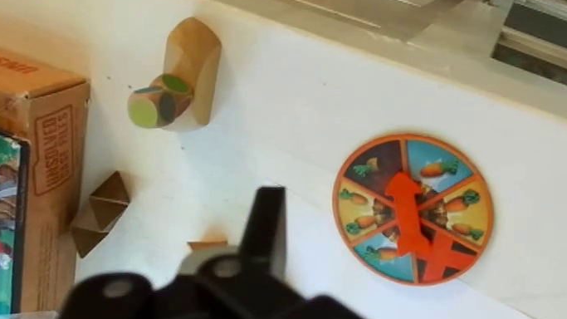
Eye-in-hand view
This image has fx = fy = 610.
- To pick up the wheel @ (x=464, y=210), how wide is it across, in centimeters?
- 9.5 centimeters wide.
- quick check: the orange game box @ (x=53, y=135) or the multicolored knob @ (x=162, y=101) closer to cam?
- The multicolored knob is nearer the lens.
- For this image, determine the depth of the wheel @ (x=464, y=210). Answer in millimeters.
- Roughly 351 millimeters.
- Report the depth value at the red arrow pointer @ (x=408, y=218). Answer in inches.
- The depth is 14.1 inches.
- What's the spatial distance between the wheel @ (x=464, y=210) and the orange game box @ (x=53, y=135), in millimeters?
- My estimate is 258 millimeters.
